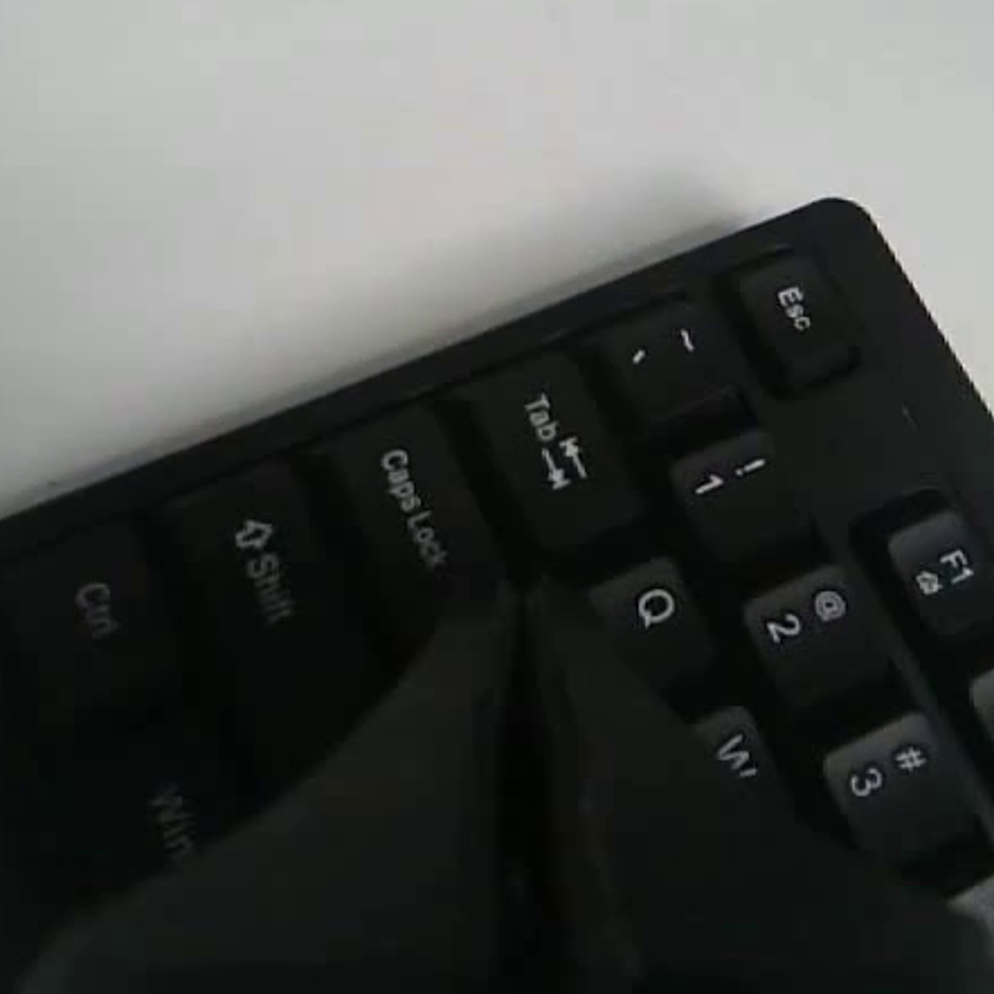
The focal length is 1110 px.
Q: how to center the jaws on the keyboard @ (738, 441)? left or right, up or down, how much
Measure in centimetres.
A: right by 2.8 and up by 2.1
Q: How far does the hand need to go straight ahead to be even with the keyboard @ (738, 441) (centimetres)? Just the number.
A: 2.9
